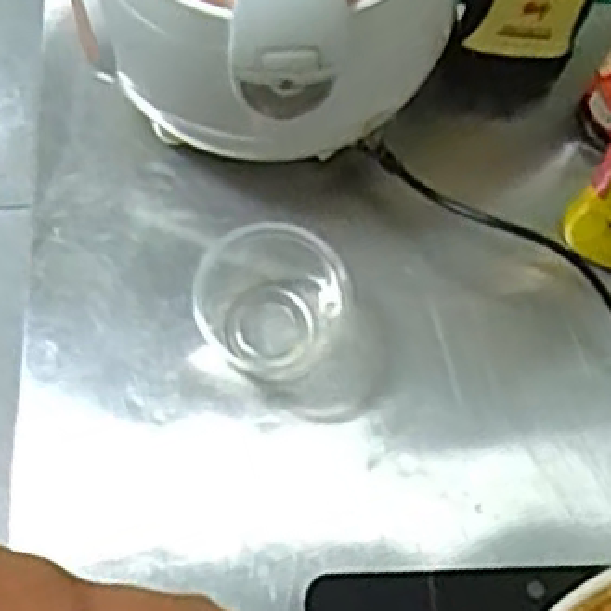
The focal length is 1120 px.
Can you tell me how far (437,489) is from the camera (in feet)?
2.918

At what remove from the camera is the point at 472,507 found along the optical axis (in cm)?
88.9

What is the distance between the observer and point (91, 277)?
0.724m

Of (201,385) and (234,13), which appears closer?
(234,13)

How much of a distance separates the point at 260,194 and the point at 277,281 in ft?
0.278

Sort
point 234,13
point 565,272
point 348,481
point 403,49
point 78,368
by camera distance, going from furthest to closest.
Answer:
point 348,481
point 565,272
point 78,368
point 403,49
point 234,13

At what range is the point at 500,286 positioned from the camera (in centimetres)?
81.9

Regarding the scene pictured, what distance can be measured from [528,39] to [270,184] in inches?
7.67

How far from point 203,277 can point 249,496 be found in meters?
0.255

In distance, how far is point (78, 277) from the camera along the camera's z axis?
2.375ft

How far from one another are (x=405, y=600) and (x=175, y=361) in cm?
20.8

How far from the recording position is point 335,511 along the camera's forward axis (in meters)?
0.901

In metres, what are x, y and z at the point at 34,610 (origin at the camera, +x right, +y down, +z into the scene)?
(-0.101, 0.113, 0.417)

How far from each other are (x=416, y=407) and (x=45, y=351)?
0.306m

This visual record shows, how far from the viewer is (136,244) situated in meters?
0.730

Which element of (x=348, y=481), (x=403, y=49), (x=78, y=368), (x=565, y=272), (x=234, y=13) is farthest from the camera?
(x=348, y=481)

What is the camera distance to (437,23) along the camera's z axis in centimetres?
63.0

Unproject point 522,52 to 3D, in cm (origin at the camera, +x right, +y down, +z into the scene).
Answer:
(14.2, -16.6, 73.4)

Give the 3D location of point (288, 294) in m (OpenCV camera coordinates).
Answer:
(-0.011, -0.008, 0.723)

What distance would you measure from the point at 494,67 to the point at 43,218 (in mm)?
327

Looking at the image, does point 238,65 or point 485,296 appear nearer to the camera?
point 238,65

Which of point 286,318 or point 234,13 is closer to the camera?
point 234,13

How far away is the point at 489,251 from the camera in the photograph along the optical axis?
0.803 metres
